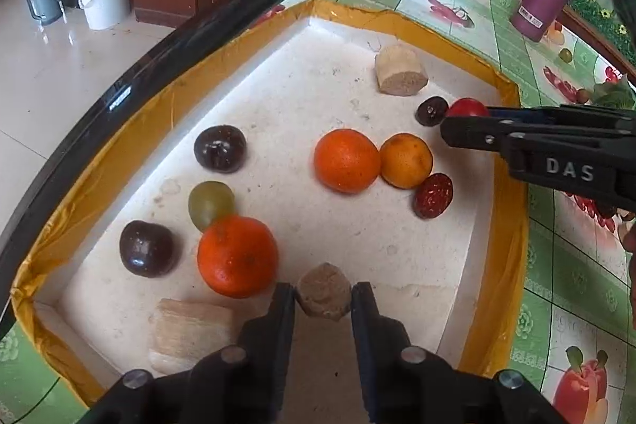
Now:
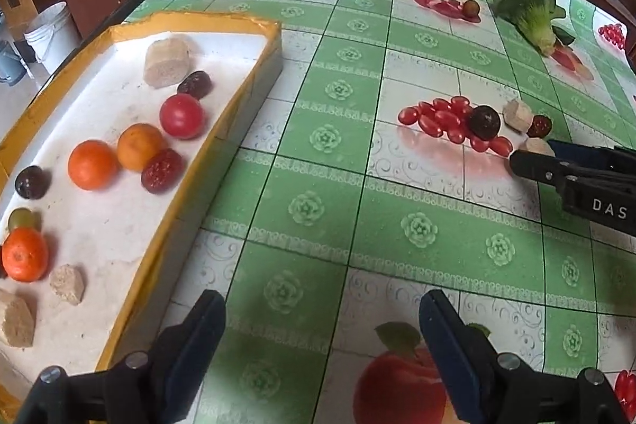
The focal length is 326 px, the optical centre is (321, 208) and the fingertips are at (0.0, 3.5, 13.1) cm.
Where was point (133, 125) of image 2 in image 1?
[409, 134]
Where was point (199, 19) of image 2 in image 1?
[432, 41]
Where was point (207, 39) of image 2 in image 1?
[433, 63]
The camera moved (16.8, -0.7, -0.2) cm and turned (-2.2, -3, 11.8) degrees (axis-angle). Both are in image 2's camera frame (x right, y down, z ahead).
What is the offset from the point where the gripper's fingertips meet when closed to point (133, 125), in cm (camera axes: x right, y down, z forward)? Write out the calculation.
Match in image 1: (409, 134)
Lens distortion: too large to triangulate
Depth by eye ≈ 17.7 cm
Right of the camera ≈ -11.9 cm
Down from the camera ≈ -5.2 cm
Offset = (right, down, depth) − fingertips = (-11.9, -5.2, 17.7) − (0.0, 3.5, 13.1) = (-11.9, -8.7, 4.6) cm
Would closing now pinch that exact spot? no
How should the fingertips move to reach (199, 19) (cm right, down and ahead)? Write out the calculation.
Match in image 1: (432, 41)
Lens distortion: too large to triangulate
Depth by eye ≈ 21.2 cm
Right of the camera ≈ -9.6 cm
Down from the camera ≈ -14.8 cm
Offset = (right, down, depth) − fingertips = (-9.6, -14.8, 21.2) − (0.0, 3.5, 13.1) = (-9.6, -18.3, 8.1) cm
Would closing now pinch that exact spot? no
